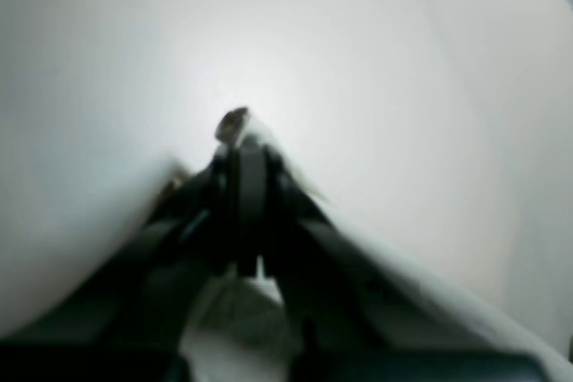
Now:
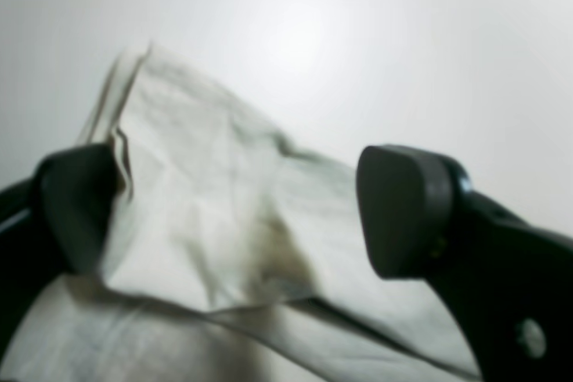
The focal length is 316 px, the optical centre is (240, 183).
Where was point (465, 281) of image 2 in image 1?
on the gripper
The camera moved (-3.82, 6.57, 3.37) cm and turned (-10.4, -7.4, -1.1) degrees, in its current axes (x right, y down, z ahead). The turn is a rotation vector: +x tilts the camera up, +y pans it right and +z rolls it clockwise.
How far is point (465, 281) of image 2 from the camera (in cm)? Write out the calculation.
In image 1: it moves with the camera, so can't triangulate
Depth by eye ≈ 6.3 cm
